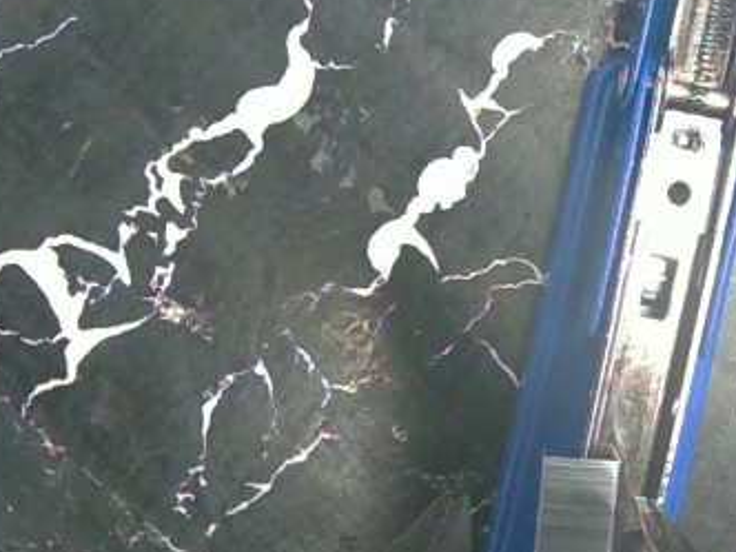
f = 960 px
What depth does the camera see the spot at pixel (287, 349) at?
A. 0.35 metres
B. 0.19 metres
C. 0.64 metres
D. 0.10 metres
Answer: B
Depth reading at the spot at pixel (513, 207)?
A. 0.18 metres
B. 0.10 metres
Answer: A
Can you tell how far the spot at pixel (362, 546) is from the camera?
A. 0.19 metres
B. 0.13 metres
C. 0.07 metres
D. 0.09 metres
Answer: A
Report the depth value at the spot at pixel (103, 318).
A. 0.33 metres
B. 0.11 metres
C. 0.19 metres
D. 0.57 metres
Answer: C
How far into the scene is the spot at pixel (38, 548), counting from the camera?
A. 0.22 metres
B. 0.15 metres
Answer: A
Looking at this photo, what's the depth of the spot at pixel (360, 96)?
A. 0.09 metres
B. 0.18 metres
Answer: B
Tell me the distance from the viewpoint to the spot at pixel (444, 147).
A. 0.10 metres
B. 0.32 metres
C. 0.18 metres
D. 0.06 metres
Answer: C
